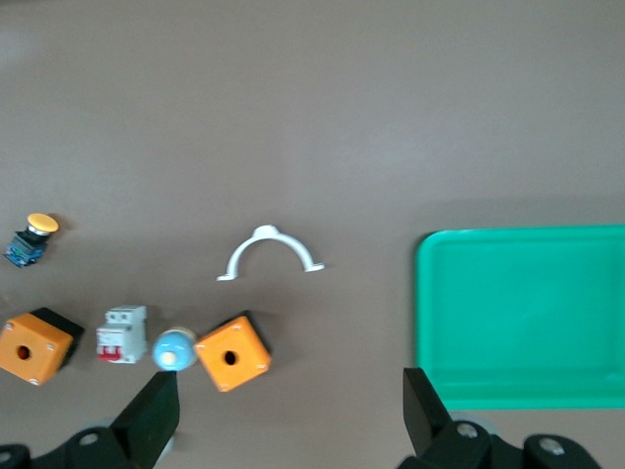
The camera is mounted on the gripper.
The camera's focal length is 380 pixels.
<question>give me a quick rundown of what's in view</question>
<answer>A grey surface with a green tray on the right and a white arched plastic piece near the middle. On the left are two orange boxes with black backs, a small circuit breaker, a round light-blue part and a yellow-topped push button. Two black gripper fingers show along the bottom edge.</answer>
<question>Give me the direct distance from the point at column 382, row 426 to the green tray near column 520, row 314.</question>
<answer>around 0.272 meters</answer>
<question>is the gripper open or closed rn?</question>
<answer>Open, fingers apart</answer>
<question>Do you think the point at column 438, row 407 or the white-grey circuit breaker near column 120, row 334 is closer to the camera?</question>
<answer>the point at column 438, row 407</answer>
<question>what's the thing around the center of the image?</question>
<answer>It's a white arch-shaped plastic piece, like a handle, with flared ends.</answer>
